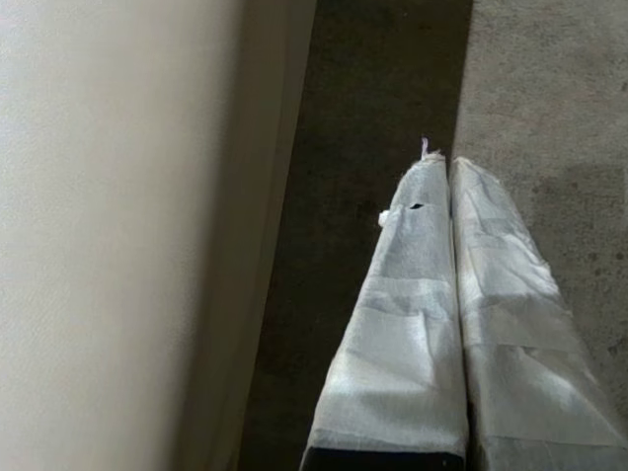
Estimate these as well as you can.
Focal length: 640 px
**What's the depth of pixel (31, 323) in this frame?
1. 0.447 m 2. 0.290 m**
2

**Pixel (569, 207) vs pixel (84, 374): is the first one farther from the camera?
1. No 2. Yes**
2

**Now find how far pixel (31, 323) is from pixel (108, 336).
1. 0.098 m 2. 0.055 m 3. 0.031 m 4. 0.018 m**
3

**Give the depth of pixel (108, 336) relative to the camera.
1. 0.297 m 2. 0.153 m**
1

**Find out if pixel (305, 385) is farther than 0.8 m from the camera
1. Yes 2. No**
2

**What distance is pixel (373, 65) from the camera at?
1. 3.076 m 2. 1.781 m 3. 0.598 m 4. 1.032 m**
3

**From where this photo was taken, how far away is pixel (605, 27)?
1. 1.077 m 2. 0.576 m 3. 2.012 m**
2

